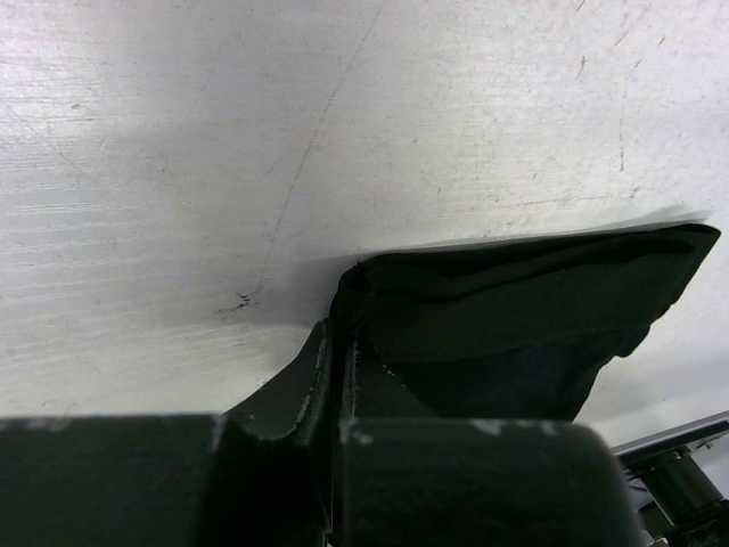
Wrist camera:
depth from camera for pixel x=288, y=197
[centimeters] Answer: Estimated at 11.3 centimeters.
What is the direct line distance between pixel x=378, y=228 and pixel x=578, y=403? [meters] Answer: I'd say 0.212 meters.
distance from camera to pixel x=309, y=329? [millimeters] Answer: 154 millimeters.
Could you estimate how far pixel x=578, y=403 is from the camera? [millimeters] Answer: Roughly 273 millimeters from the viewpoint.
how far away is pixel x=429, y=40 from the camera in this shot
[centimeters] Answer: The depth is 9.5 centimeters.
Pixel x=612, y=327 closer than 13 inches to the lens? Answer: Yes
